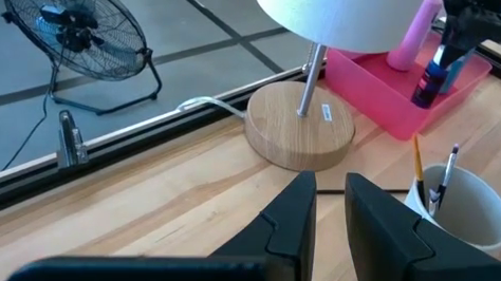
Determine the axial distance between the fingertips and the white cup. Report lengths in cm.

17.0 cm

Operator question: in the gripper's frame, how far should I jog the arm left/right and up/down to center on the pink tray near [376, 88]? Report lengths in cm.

Right 9.7 cm, then down 4.9 cm

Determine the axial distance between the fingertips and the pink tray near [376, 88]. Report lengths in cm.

38.2 cm

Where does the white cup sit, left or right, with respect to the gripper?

Right

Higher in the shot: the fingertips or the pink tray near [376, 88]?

The pink tray near [376, 88]

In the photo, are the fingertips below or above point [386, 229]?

Above

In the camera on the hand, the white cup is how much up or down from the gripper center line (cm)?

Down 12.0 cm

